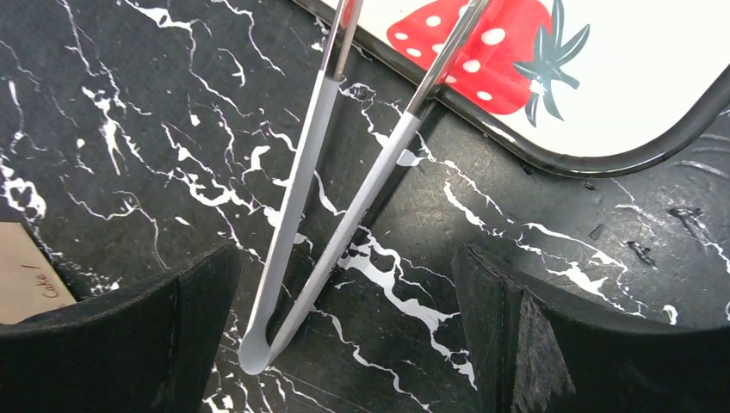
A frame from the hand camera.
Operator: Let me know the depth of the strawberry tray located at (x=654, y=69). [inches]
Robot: 5.8 in.
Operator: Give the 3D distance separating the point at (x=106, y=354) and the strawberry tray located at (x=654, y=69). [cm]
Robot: Best guess: 20.2 cm.
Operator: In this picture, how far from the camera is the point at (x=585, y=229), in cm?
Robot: The depth is 16.0 cm.
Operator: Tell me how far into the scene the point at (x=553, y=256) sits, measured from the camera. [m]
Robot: Approximately 0.164 m.
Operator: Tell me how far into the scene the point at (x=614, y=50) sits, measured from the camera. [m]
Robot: I'd say 0.153 m.
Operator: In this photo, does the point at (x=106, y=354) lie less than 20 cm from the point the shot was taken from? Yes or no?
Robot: Yes
